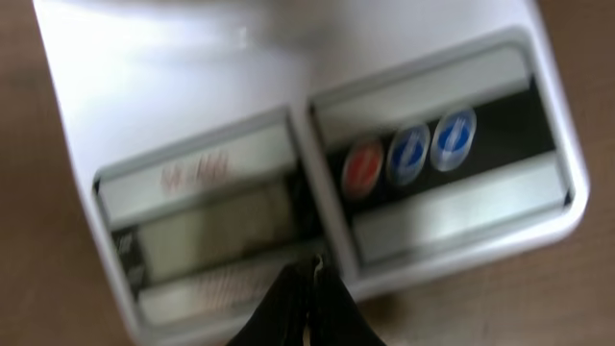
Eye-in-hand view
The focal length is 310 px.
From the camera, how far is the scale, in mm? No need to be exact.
Somewhere near 96 mm.
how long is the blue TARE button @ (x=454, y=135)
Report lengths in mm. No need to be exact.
19 mm.
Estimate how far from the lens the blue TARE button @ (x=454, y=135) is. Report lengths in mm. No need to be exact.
I'd say 95 mm.
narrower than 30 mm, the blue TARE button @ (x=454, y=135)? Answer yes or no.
Yes
